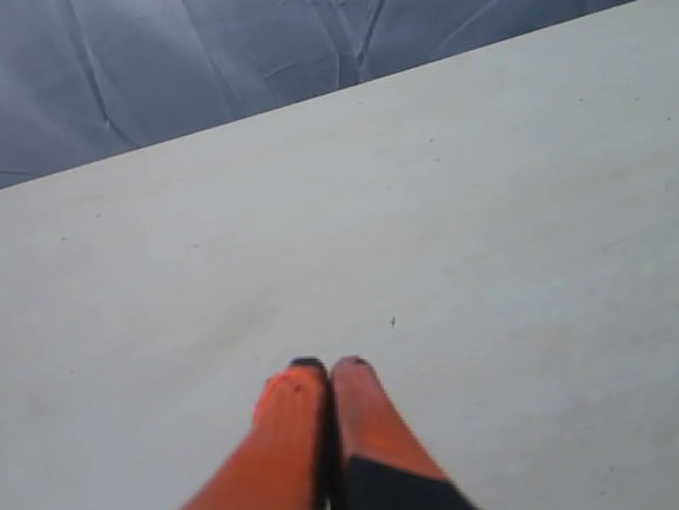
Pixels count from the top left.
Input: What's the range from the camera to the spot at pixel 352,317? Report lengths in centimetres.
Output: About 47.6 cm.
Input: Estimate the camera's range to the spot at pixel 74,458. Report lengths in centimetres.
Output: Depth: 45.1 cm.
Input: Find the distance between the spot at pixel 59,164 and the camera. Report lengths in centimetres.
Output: 74.8 cm.
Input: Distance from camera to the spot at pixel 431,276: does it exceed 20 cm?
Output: Yep
